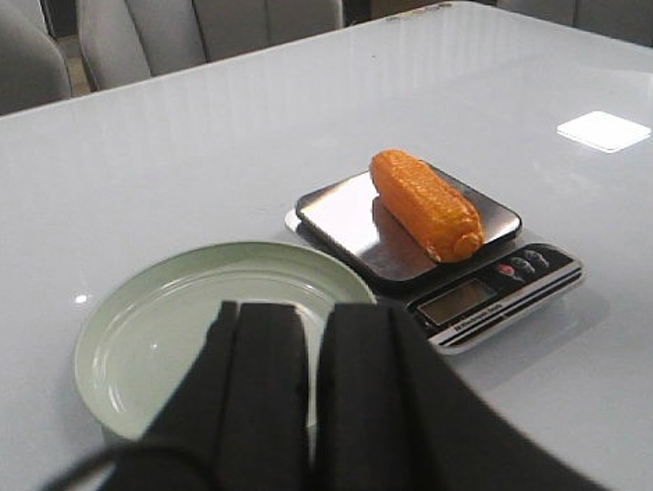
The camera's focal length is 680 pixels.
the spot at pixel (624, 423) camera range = 0.413 metres
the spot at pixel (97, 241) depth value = 0.591 metres
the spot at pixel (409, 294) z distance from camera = 0.476 metres
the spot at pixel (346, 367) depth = 0.097 metres
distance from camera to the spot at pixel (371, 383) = 0.094 metres
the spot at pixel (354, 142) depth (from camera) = 0.726 metres
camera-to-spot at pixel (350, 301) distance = 0.485 metres
